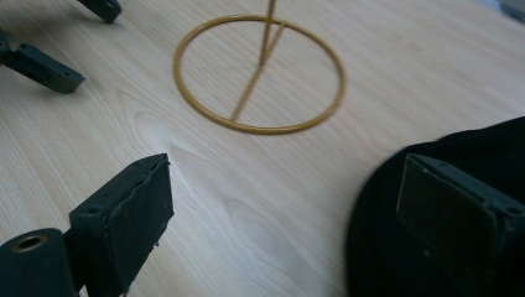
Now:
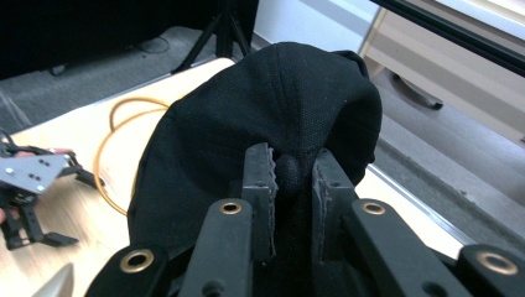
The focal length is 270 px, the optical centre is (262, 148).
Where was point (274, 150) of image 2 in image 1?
moved
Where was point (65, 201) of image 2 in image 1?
[55, 36]
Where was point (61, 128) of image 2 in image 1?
out of view
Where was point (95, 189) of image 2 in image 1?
[106, 24]
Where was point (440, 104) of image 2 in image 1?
hidden
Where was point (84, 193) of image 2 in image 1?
[88, 28]
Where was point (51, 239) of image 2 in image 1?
[26, 56]
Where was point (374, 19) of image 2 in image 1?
out of view
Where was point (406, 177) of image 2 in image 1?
hidden
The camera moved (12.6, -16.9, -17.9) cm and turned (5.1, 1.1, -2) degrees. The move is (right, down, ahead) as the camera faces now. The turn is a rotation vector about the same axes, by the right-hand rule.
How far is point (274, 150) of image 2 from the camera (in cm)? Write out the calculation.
Same point in image 1: it moved, so can't triangulate
Estimated depth ≈ 10.8 cm
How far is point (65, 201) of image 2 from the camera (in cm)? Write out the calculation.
Same point in image 1: (55, 36)
Lens distortion: small
With the camera's turn undone = (55, 36) rotated by (-5.1, -1.1, 2) degrees = (57, 55)
Disparity in y = 55 - 201 = -146 px
Pixels from centre = 55 - 148 = -93 px
Depth = (focal length × move down - pixels from centre × move ahead) / disparity = (270 × (-16.9) - (-93) × (-17.9)) / (-146) = (-4563 - 1664.7) / (-146) = -6227.7 / (-146) = 42.7 cm
